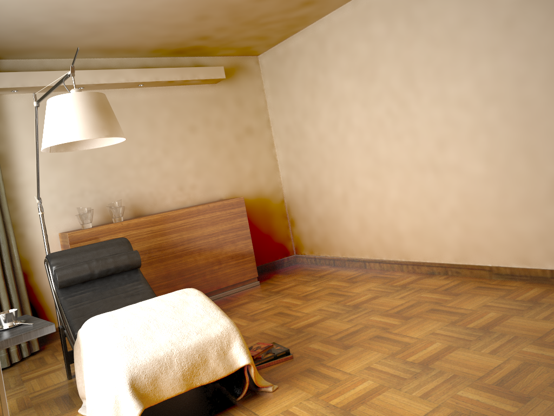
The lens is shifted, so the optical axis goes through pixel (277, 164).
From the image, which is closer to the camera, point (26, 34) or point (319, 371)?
point (319, 371)

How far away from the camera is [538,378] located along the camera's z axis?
6.64ft

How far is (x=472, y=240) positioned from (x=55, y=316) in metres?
3.53

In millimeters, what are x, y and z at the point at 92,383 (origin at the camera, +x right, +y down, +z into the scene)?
(-884, 1045, 2285)

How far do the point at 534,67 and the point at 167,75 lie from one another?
3.22 metres

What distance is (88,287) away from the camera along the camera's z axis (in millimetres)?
3235

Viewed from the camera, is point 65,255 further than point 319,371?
Yes

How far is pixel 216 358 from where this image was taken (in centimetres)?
220

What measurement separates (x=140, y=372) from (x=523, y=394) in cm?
158

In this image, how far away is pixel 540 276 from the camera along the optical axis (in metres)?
3.24

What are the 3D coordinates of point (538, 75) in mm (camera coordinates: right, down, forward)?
(1682, -578, 3073)

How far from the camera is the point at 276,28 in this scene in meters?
4.74

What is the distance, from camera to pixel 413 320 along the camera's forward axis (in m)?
2.98

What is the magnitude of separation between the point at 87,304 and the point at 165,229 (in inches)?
51.0

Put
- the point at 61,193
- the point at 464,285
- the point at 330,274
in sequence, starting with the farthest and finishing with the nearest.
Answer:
the point at 330,274 > the point at 61,193 > the point at 464,285

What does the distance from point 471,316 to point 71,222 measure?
3373 millimetres

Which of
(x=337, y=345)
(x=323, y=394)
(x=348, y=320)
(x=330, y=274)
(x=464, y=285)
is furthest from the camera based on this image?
(x=330, y=274)

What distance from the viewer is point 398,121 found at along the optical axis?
406 cm

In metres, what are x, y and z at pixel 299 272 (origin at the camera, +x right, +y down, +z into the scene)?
(0.24, 1.13, 5.04)

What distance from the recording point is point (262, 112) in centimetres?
559

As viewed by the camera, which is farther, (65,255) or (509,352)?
(65,255)

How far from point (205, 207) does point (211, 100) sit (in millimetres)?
1302

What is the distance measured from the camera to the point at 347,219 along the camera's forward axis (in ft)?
15.6
